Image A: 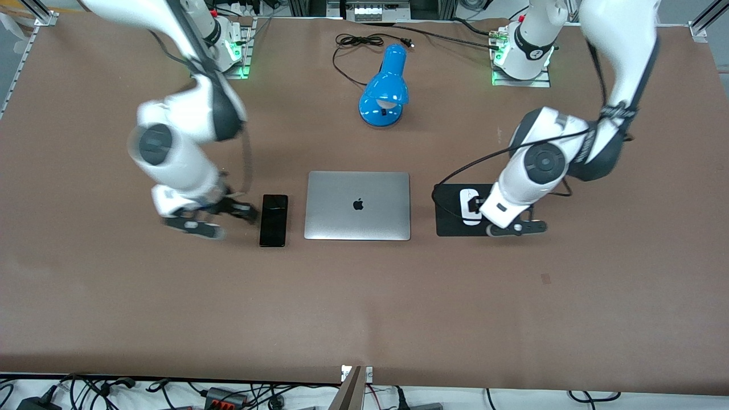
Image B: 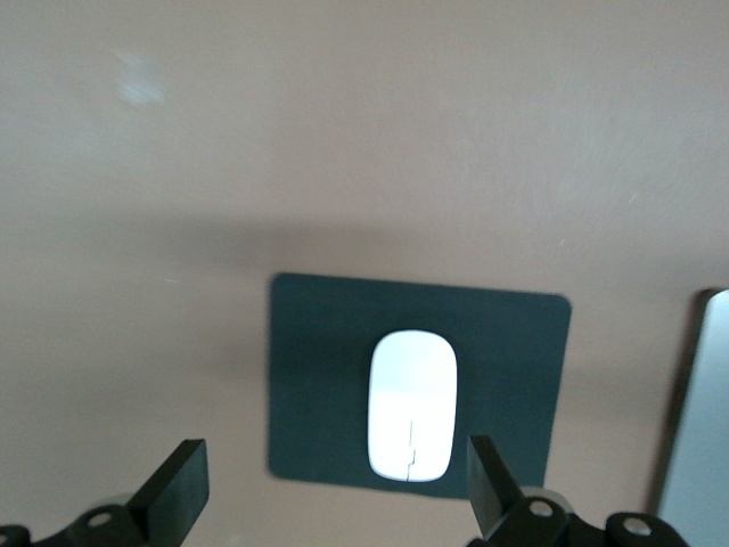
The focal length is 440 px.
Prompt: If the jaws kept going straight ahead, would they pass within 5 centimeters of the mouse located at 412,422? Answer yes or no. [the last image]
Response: No

